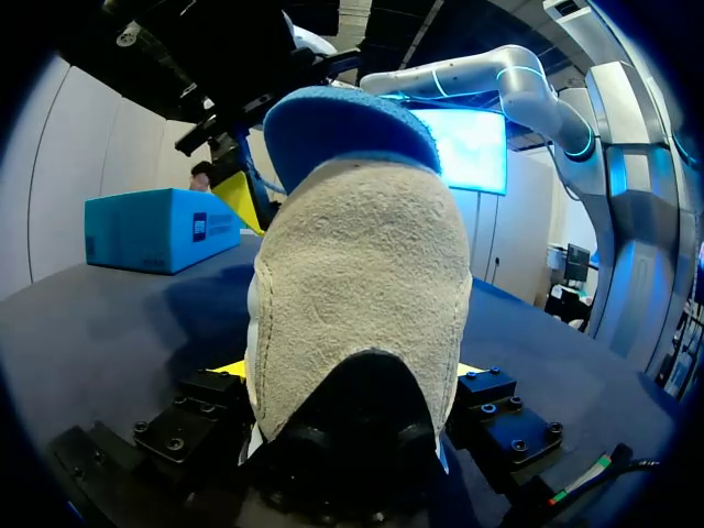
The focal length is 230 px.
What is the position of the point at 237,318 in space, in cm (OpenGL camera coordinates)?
(-11.5, -5.0, -21.4)

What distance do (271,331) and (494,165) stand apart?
5.771ft

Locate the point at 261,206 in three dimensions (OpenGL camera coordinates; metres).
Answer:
(-0.043, 0.031, -0.105)

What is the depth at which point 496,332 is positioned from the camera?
0.231 m

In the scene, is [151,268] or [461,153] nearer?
[151,268]

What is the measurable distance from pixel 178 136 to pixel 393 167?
114.38 inches

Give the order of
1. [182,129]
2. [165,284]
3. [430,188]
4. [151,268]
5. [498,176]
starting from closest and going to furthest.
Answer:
[430,188] < [165,284] < [151,268] < [498,176] < [182,129]

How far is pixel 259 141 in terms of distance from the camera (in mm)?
2241

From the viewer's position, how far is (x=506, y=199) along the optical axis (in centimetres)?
203.1

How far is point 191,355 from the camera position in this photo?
0.455 ft

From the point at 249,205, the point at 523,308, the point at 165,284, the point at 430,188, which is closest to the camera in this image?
the point at 430,188

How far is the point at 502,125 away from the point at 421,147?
71.84 inches

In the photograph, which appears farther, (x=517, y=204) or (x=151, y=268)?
(x=517, y=204)

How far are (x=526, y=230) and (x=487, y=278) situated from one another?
0.757 metres

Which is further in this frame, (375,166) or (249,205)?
(249,205)

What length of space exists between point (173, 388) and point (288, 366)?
118 millimetres

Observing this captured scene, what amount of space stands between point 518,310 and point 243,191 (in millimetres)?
407

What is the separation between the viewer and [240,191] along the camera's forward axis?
0.106 metres

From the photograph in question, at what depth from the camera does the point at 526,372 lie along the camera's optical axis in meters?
0.150

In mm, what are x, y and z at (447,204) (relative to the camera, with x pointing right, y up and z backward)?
(28, 19, -62)

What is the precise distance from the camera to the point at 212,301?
0.787 feet

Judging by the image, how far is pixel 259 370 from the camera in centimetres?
5.7

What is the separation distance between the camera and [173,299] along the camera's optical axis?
0.724 feet
